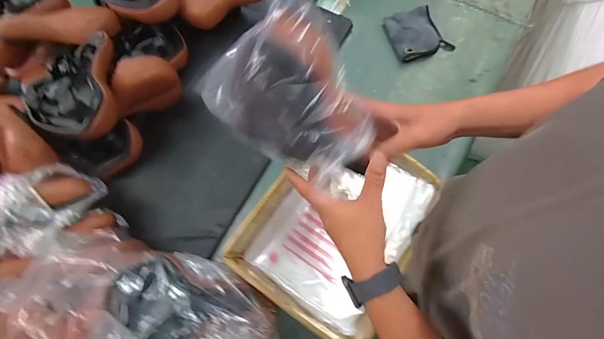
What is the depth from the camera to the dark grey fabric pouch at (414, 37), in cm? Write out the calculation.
Edge pixels: (398, 60), (452, 44)
Real size across the line of sight ≈ 16.2 cm
Size in the image = √((452 - 398)² + (60 - 44)²) = 56 px
Focal length ≈ 320 px
Distance = focal length · real size / size in the image = 320 · 16.2 / 56 = 92.6 cm
